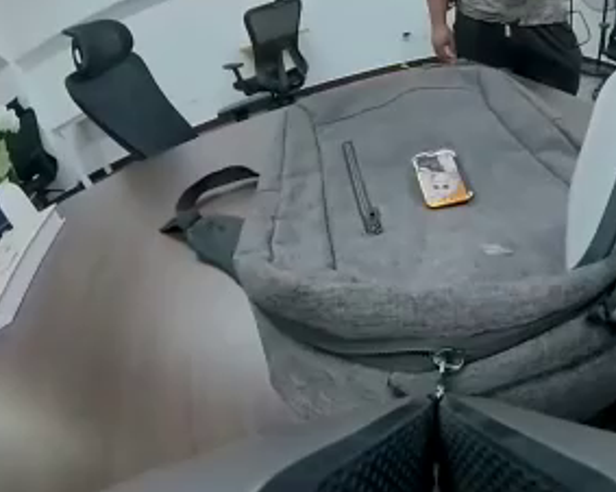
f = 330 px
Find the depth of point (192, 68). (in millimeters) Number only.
2946
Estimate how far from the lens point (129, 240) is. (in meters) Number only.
0.482
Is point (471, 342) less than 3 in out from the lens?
No.
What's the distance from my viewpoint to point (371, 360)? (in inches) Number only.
5.1
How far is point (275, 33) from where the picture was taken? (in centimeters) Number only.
227.3
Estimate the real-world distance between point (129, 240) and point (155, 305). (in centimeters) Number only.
17.3
